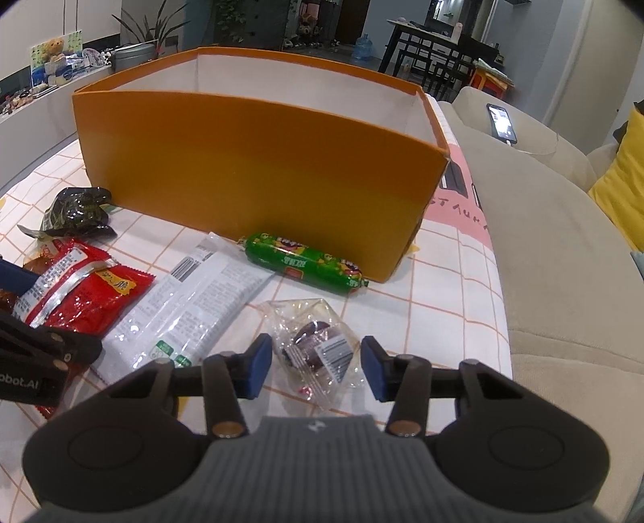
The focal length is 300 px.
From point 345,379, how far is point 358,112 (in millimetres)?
312

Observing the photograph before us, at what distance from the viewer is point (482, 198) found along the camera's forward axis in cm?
39.1

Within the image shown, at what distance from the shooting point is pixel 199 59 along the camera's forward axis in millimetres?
303

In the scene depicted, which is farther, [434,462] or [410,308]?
[410,308]

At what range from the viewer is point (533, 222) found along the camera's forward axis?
1.245ft

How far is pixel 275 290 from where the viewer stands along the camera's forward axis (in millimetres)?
207

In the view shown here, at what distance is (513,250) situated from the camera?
0.322 metres

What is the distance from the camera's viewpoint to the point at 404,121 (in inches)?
12.39

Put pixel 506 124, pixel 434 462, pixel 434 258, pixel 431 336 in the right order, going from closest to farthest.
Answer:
pixel 434 462 < pixel 431 336 < pixel 434 258 < pixel 506 124

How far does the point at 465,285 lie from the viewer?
24.6cm

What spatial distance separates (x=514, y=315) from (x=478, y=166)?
340 millimetres

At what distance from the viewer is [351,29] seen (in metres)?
4.046

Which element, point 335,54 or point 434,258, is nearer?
point 434,258

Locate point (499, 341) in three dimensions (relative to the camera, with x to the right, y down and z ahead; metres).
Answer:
(0.151, 0.059, 0.215)

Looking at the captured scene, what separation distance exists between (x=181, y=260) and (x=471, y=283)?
242mm

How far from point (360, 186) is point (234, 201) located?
88mm

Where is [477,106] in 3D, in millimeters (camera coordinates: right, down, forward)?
(497, -516, 743)

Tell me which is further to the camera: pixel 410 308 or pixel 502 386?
pixel 410 308

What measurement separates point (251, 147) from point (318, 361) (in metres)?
0.128

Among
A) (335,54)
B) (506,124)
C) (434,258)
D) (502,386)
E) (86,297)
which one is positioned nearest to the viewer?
(502,386)

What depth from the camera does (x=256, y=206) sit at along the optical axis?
7.89 inches

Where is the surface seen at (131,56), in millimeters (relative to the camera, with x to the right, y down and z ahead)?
(-1008, -1160, 1071)

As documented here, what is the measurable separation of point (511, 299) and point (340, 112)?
11.43 inches
